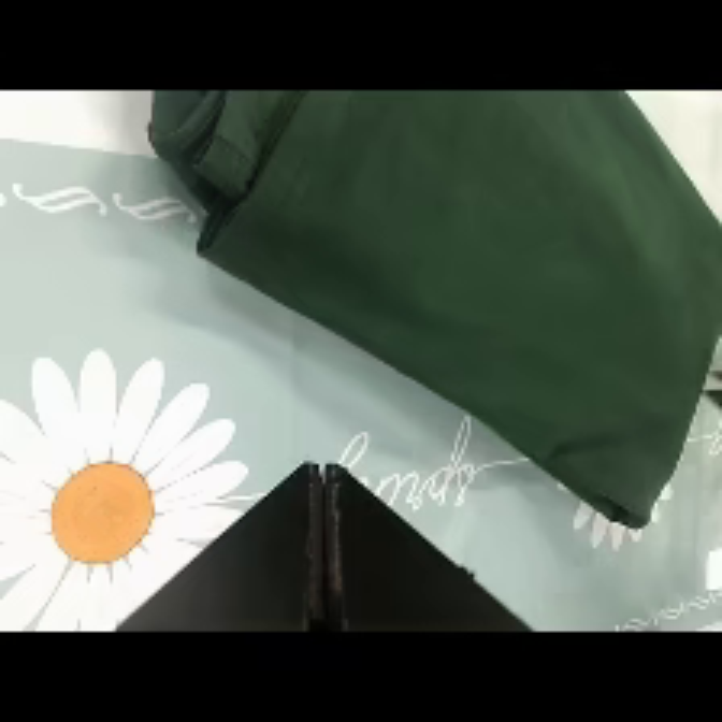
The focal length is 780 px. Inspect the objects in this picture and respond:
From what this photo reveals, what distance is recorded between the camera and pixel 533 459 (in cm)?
38.2

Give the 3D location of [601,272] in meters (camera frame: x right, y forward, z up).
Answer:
(0.121, 0.354, 0.046)

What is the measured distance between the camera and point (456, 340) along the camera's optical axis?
1.082 feet

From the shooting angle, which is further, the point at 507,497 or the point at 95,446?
the point at 507,497

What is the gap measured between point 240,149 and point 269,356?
3.41 inches

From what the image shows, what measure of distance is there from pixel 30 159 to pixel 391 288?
5.49 inches

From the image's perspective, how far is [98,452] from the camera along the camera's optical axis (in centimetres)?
28.3

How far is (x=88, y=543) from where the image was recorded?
0.28 metres

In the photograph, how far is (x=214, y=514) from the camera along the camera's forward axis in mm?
311

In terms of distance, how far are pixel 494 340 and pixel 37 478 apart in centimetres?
19.2

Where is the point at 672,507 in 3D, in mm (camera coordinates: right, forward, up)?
(211, 486, -84)

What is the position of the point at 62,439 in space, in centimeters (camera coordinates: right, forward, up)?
(-9.8, 27.6, -2.4)

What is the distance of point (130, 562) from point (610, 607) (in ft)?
0.98

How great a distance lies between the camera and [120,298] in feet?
0.93

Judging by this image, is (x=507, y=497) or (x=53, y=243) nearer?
(x=53, y=243)

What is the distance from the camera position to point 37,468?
0.890 ft

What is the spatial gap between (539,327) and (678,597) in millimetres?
258

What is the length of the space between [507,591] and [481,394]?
0.12 m

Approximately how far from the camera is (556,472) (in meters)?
0.39

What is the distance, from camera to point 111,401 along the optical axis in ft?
0.93
